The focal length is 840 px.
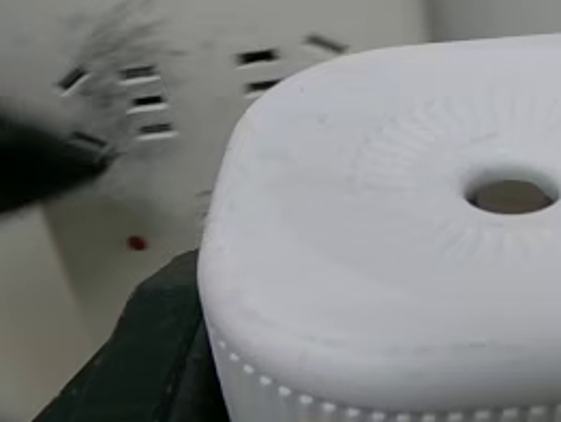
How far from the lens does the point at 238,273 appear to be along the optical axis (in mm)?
67

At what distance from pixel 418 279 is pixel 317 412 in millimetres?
12

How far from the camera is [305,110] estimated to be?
0.294 feet

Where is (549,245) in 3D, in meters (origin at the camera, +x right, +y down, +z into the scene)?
(0.021, 0.003, 0.063)

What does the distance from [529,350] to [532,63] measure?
4.5 cm

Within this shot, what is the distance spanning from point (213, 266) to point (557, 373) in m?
0.029

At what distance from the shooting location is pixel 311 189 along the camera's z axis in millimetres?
75

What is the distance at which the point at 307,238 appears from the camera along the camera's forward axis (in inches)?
2.68

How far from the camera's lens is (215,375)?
0.247 feet

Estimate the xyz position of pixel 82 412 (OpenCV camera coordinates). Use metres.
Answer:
(-0.015, 0.016, 0.069)

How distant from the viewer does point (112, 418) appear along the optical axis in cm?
6.7

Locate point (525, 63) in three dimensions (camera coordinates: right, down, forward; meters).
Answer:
(0.028, -0.017, 0.092)

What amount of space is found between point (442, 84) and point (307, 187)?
0.025 metres

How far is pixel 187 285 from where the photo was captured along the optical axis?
0.272ft

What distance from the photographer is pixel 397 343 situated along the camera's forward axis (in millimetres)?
58

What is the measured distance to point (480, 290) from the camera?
0.061 metres
